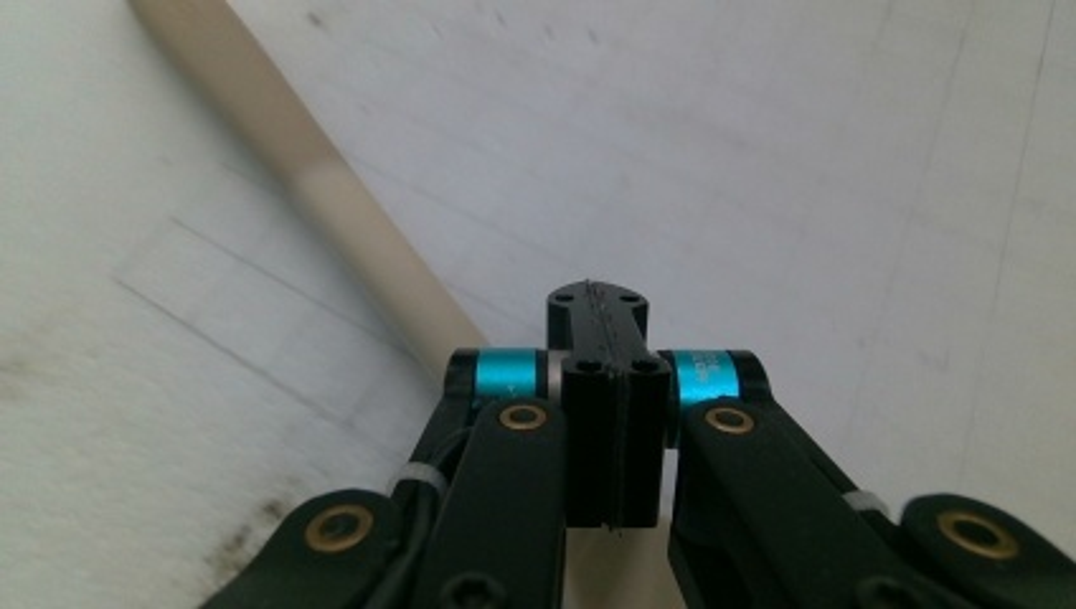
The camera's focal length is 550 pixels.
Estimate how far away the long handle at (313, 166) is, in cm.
15.7
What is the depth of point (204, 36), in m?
0.167
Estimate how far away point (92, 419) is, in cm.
11.8
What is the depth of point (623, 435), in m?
0.077
